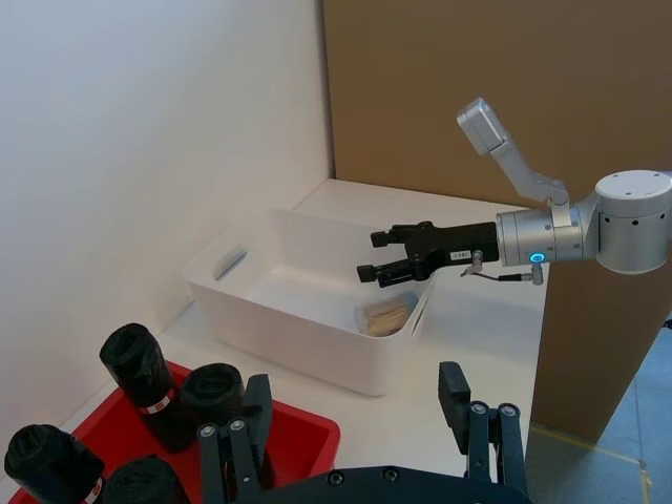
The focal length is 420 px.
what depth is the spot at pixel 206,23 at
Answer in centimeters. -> 56.9 cm
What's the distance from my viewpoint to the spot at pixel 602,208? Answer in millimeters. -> 378 mm
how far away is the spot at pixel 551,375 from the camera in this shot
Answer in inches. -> 39.6 in
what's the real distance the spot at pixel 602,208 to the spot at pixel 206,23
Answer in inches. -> 21.3 in
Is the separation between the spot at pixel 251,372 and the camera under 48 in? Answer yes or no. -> Yes
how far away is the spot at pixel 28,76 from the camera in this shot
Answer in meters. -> 0.388 m
